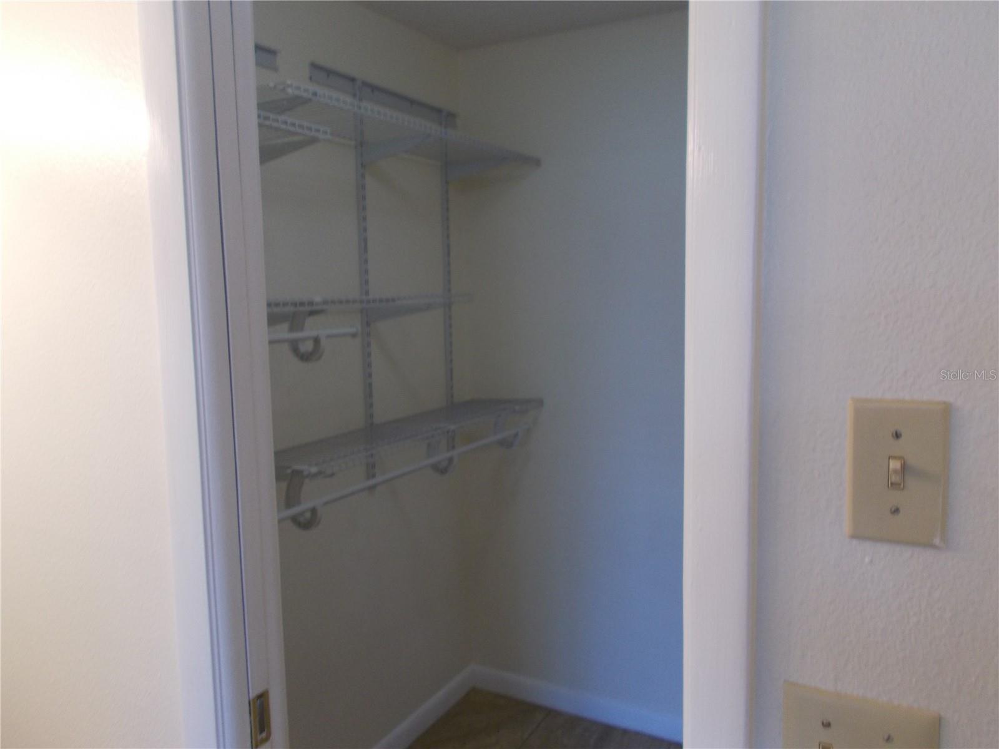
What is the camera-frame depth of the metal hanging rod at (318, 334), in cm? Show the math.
Opposite edges: (268, 338), (358, 332)
Actual size across the line of sight ≈ 20.8 cm
Size in the image = √((358 − 268)² + (338 − 332)²) = 90 px
Focal length ≈ 740 px
Distance from the camera = focal length × actual size ÷ size in the image = 740 × 20.8 ÷ 90 = 171.0 cm
